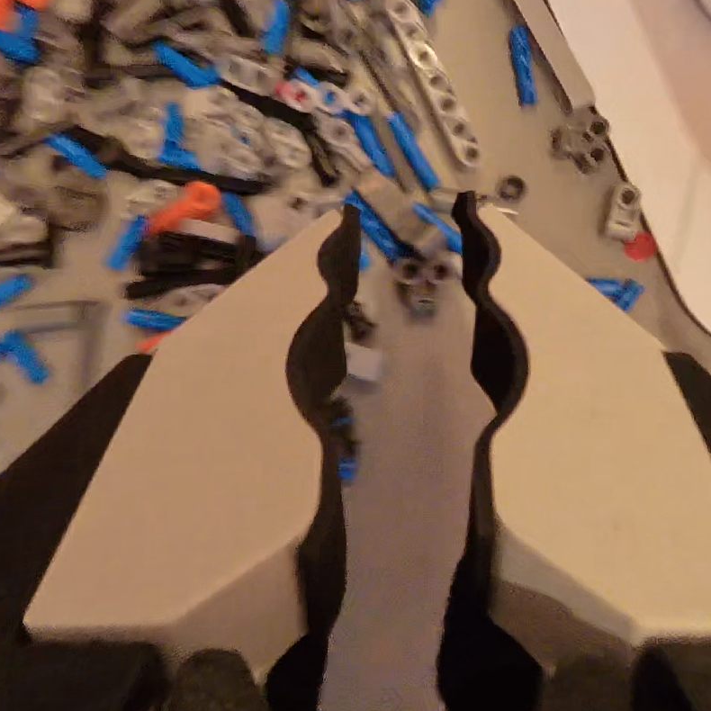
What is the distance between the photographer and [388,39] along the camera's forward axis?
7.86 inches

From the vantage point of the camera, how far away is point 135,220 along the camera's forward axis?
0.633 feet

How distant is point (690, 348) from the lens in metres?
0.198

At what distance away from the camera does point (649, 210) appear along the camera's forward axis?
0.649ft

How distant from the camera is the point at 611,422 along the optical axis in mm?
83

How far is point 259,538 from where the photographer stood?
73 mm

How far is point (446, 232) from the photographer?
19.5 cm

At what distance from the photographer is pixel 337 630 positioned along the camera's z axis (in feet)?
0.626

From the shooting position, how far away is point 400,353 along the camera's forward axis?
19.7 centimetres
